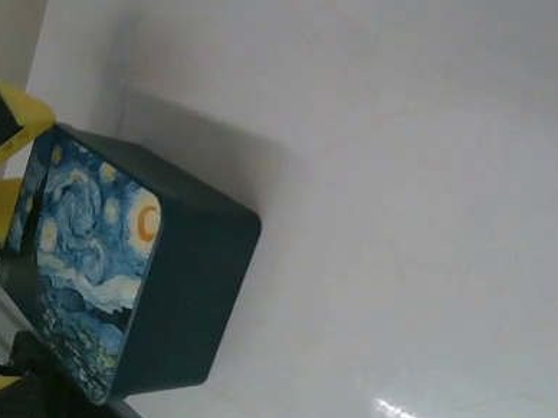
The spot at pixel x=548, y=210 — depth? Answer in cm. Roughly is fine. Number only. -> 24
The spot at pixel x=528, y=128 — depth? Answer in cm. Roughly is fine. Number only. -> 25
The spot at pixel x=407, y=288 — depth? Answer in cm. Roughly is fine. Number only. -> 28
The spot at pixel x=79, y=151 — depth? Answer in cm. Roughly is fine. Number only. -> 36
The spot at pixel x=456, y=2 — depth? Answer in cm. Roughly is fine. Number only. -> 28
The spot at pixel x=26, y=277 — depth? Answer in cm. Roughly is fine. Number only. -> 40
